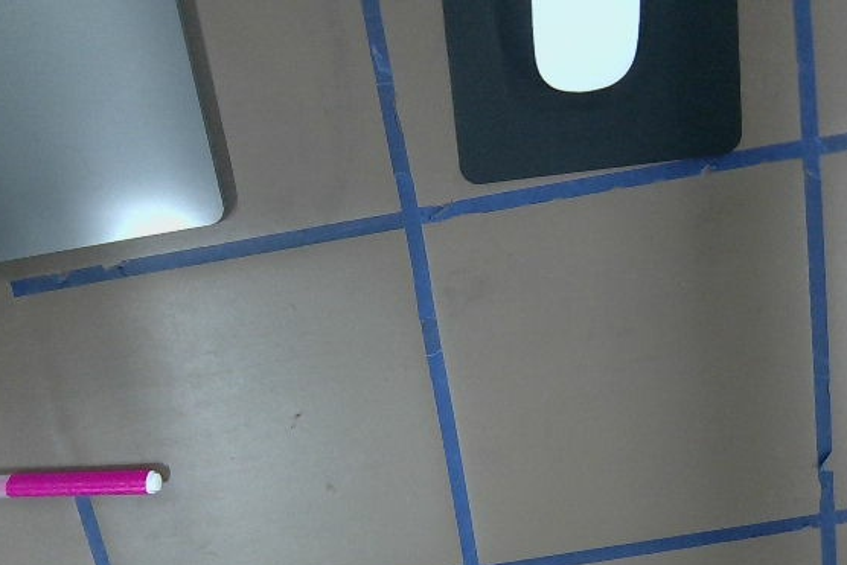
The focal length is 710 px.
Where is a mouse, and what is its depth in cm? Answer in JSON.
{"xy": [584, 43], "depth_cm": 38.4}
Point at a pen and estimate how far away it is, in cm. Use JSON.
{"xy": [63, 485], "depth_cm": 45.3}
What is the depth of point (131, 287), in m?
0.435
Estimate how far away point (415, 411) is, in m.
0.453
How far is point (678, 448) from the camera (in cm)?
45.9
